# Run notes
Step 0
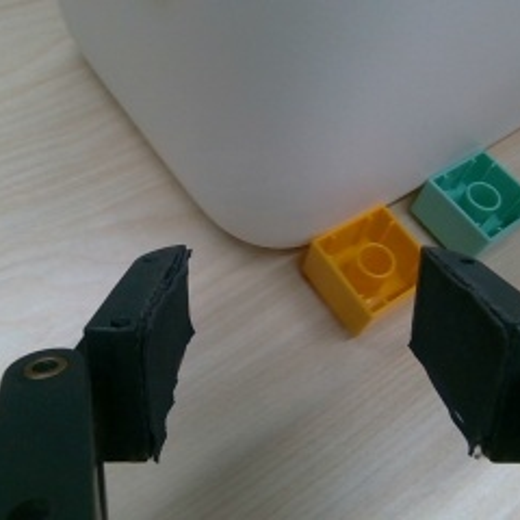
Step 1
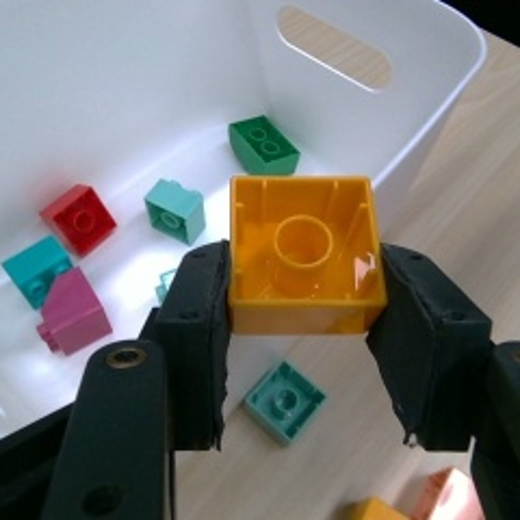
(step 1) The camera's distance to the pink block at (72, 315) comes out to 24.2 centimeters.
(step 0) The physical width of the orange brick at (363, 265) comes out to 3.7 centimeters.
